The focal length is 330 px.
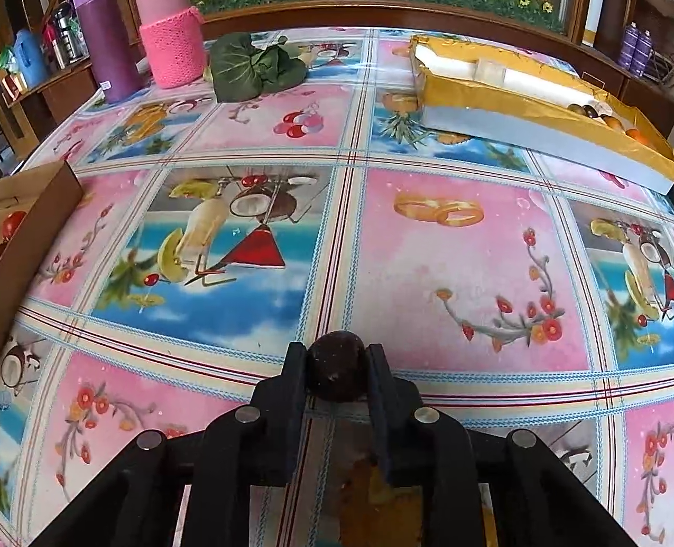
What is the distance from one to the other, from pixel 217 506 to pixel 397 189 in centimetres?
18.1

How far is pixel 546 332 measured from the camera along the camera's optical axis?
0.133 m

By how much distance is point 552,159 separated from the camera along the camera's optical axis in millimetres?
216

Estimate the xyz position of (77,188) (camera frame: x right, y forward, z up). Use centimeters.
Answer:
(-22.1, 20.4, 7.2)

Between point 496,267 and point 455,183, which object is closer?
point 496,267

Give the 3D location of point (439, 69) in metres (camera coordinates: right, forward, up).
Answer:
(0.120, 0.310, 0.236)

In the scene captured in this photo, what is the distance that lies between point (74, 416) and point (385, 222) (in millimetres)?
198

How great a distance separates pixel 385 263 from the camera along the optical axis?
0.523ft

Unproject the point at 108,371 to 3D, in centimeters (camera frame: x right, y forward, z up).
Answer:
(-11.3, 12.7, -4.9)

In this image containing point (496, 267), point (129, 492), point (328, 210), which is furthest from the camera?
point (328, 210)

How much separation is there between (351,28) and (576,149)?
0.367 metres

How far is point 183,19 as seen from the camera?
0.267 metres

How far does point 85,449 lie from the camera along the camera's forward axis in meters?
0.102

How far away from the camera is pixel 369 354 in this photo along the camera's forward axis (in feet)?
0.380

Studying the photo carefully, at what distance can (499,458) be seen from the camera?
0.218 feet

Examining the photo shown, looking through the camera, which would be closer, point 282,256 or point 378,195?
point 282,256

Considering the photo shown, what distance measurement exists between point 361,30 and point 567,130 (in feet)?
1.114

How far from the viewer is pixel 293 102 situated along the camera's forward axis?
0.269 metres

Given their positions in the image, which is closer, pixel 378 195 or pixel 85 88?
pixel 378 195

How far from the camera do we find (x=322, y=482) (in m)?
0.103

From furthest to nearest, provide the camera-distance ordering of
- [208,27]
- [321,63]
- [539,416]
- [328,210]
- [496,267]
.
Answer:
[208,27] > [321,63] > [328,210] > [496,267] > [539,416]

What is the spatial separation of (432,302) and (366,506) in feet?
0.307

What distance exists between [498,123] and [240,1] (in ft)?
4.053
